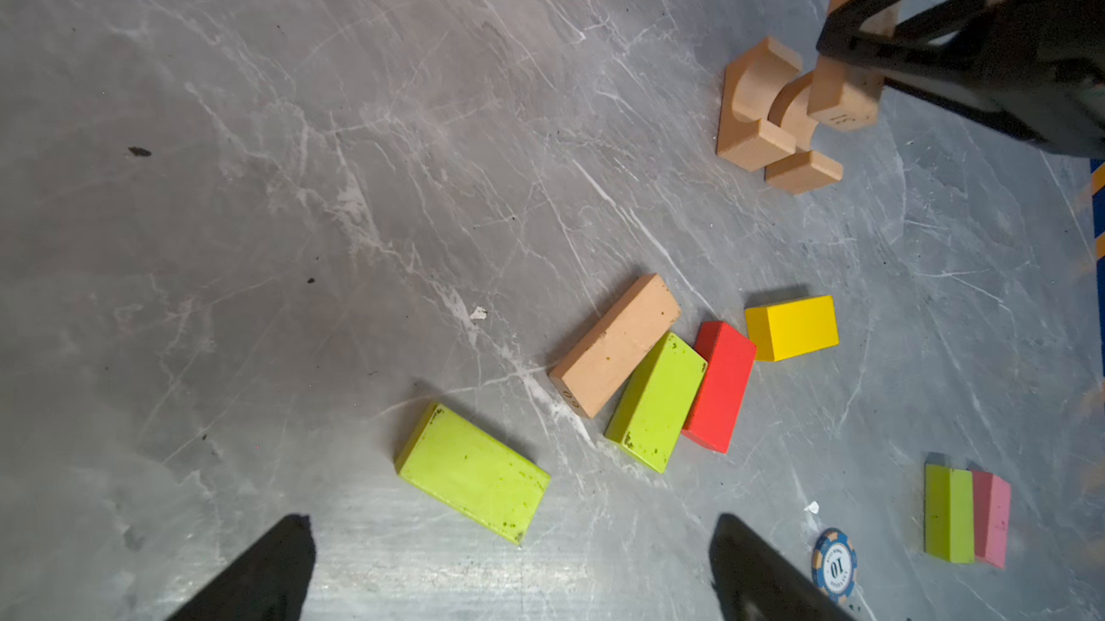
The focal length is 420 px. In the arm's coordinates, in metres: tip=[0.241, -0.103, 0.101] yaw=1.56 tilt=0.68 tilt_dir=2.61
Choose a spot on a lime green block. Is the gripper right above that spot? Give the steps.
Lime green block: pixel (454, 461)
Where the gripper would land: (434, 461)
Error right in the image: about 0.008 m
Error up in the image: about -0.001 m
Image right, in the arm's axes = (cos(yaw), sin(yaw)) = (cos(1.56), sin(1.56)) = (0.011, 1.000)
Image up, in the arm's axes = (-sin(yaw), cos(yaw)) = (-1.000, 0.011)
Move = error right * image right + error up * image up = 0.008 * (0.011, 1.000) + (-0.001) * (-1.000, 0.011) = (0.001, 0.008) m
Goal = tip + move = (0.241, -0.103) + (0.001, 0.008) = (0.242, -0.095) m
Length of the move = sqrt(0.001^2 + 0.008^2) = 0.008 m
Lined up (within 0.02 m)? 0.008 < 0.02, so yes
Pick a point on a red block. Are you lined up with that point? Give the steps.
Red block: pixel (730, 351)
Where the gripper would land: (434, 461)
Error right in the image: about 0.162 m
Error up in the image: about 0.040 m
Image right, in the arm's axes = (cos(yaw), sin(yaw)) = (cos(1.56), sin(1.56)) = (0.011, 1.000)
Image up, in the arm's axes = (-sin(yaw), cos(yaw)) = (-1.000, 0.011)
Move = error right * image right + error up * image up = 0.162 * (0.011, 1.000) + 0.040 * (-1.000, 0.011) = (-0.038, 0.162) m
Goal = tip + move = (0.241, -0.103) + (-0.038, 0.162) = (0.203, 0.059) m
Length of the move = sqrt((-0.038)^2 + 0.162^2) = 0.166 m
Lined up (within 0.02 m)? 0.166 >= 0.02, so no
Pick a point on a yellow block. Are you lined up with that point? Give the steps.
Yellow block: pixel (791, 328)
Where the gripper would land: (434, 461)
Error right in the image: about 0.211 m
Error up in the image: about 0.052 m
Image right, in the arm's axes = (cos(yaw), sin(yaw)) = (cos(1.56), sin(1.56)) = (0.011, 1.000)
Image up, in the arm's axes = (-sin(yaw), cos(yaw)) = (-1.000, 0.011)
Move = error right * image right + error up * image up = 0.211 * (0.011, 1.000) + 0.052 * (-1.000, 0.011) = (-0.050, 0.212) m
Goal = tip + move = (0.241, -0.103) + (-0.050, 0.212) = (0.191, 0.109) m
Length of the move = sqrt((-0.050)^2 + 0.212^2) = 0.218 m
Lined up (within 0.02 m)? 0.218 >= 0.02, so no
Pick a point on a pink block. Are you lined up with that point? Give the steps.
Pink block: pixel (992, 490)
Where the gripper would land: (434, 461)
Error right in the image: about 0.427 m
Error up in the image: about -0.059 m
Image right, in the arm's axes = (cos(yaw), sin(yaw)) = (cos(1.56), sin(1.56)) = (0.011, 1.000)
Image up, in the arm's axes = (-sin(yaw), cos(yaw)) = (-1.000, 0.011)
Move = error right * image right + error up * image up = 0.427 * (0.011, 1.000) + (-0.059) * (-1.000, 0.011) = (0.064, 0.426) m
Goal = tip + move = (0.241, -0.103) + (0.064, 0.426) = (0.305, 0.323) m
Length of the move = sqrt(0.064^2 + 0.426^2) = 0.431 m
Lined up (within 0.02 m)? 0.431 >= 0.02, so no
